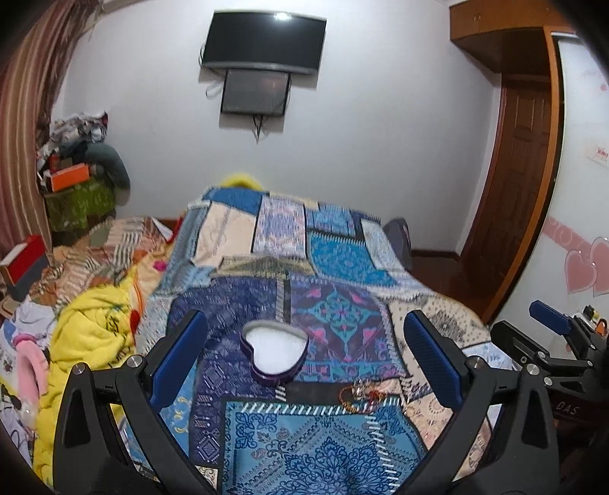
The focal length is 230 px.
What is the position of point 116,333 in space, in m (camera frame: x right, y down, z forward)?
(-0.390, 0.183, 0.340)

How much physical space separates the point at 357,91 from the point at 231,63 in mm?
833

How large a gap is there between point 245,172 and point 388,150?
1.020 m

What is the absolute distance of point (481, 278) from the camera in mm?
1631

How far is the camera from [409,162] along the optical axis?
158.5 cm

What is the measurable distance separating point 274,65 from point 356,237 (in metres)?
1.136

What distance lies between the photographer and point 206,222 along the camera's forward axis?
666 mm

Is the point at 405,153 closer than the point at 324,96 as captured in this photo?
No

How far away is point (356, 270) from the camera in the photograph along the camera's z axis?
0.697 meters

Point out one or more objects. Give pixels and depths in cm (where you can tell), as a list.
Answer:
- patchwork bedspread (323, 438): 20.6 cm
- yellow blanket (95, 339)
- purple heart-shaped box (275, 352): 30.2 cm

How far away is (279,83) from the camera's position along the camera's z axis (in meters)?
1.152

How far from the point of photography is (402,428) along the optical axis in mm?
224

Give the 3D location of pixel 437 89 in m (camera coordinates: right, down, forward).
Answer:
(1.035, -1.221, 1.312)

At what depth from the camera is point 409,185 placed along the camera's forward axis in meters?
1.678

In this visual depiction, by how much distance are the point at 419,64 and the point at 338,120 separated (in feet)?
2.820

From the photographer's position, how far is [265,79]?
112.3 centimetres

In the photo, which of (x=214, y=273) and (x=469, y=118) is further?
(x=469, y=118)

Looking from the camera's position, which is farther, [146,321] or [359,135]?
[359,135]
